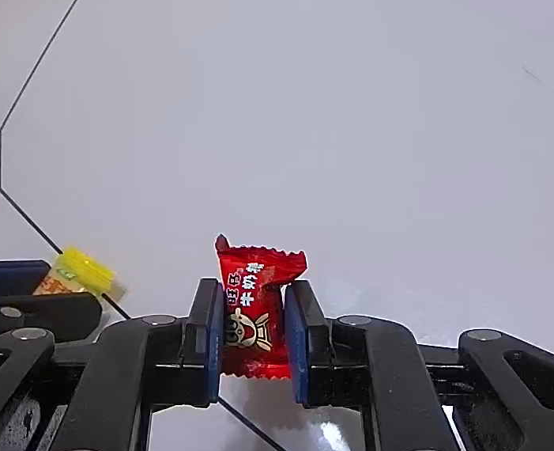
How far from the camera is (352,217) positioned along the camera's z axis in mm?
222

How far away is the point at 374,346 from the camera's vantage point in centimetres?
9.0

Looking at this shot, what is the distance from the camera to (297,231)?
0.737ft

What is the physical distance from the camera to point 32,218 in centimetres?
26.3

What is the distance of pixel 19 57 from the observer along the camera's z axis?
34.1 centimetres

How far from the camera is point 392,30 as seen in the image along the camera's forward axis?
26.8 cm

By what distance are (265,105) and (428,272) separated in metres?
0.110

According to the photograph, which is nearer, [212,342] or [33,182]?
[212,342]

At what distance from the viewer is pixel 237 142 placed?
25.6 cm

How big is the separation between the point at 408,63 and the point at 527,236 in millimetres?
100

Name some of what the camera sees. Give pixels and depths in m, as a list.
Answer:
- red candy (254,305): 0.142 m

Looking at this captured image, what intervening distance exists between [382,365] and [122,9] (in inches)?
12.34

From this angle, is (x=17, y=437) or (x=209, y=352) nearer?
(x=17, y=437)

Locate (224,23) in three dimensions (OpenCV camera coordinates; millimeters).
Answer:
(-28, -108, 303)

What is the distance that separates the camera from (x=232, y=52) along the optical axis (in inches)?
11.37

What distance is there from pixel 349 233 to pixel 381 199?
18mm

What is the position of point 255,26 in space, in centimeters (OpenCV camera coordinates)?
(-1.1, -10.3, 29.4)

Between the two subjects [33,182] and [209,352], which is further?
[33,182]
